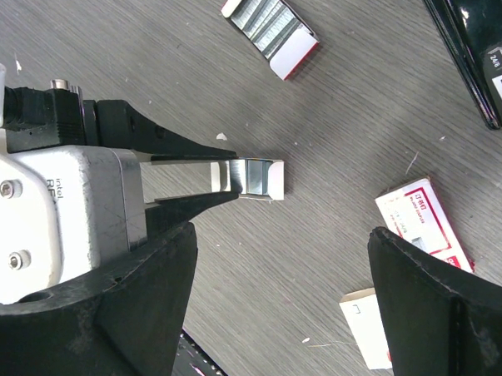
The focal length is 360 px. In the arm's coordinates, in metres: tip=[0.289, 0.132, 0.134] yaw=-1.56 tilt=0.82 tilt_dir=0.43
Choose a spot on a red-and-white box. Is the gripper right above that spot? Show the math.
Red-and-white box: pixel (409, 205)
Where the gripper would land: (352, 192)
Gap right in the image ~ 0.042 m
Gap up in the image ~ -0.004 m
Image right, in the arm's axes = (cos(yaw), sin(yaw)) = (cos(-1.56), sin(-1.56)) = (0.011, -1.000)
Image up, in the arm's axes = (-sin(yaw), cos(yaw)) = (1.000, 0.011)
Move = gap right * image right + gap up * image up = 0.042 * (0.011, -1.000) + (-0.004) * (1.000, 0.011) = (-0.004, -0.042) m
Target = tip + move = (0.289, 0.132) + (-0.004, -0.042) = (0.285, 0.090) m
Distance to move = sqrt((-0.004)**2 + (-0.042)**2) = 0.042 m
Lined up (within 0.02 m)? 0.042 >= 0.02, so no
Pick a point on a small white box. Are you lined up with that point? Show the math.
Small white box: pixel (358, 304)
Where the gripper would land: (352, 192)
Gap right in the image ~ 0.010 m
Gap up in the image ~ -0.079 m
Image right, in the arm's axes = (cos(yaw), sin(yaw)) = (cos(-1.56), sin(-1.56)) = (0.011, -1.000)
Image up, in the arm's axes = (-sin(yaw), cos(yaw)) = (1.000, 0.011)
Move = gap right * image right + gap up * image up = 0.010 * (0.011, -1.000) + (-0.079) * (1.000, 0.011) = (-0.079, -0.011) m
Target = tip + move = (0.289, 0.132) + (-0.079, -0.011) = (0.210, 0.121) m
Distance to move = sqrt((-0.079)**2 + (-0.011)**2) = 0.080 m
Lined up (within 0.02 m)? 0.080 >= 0.02, so no
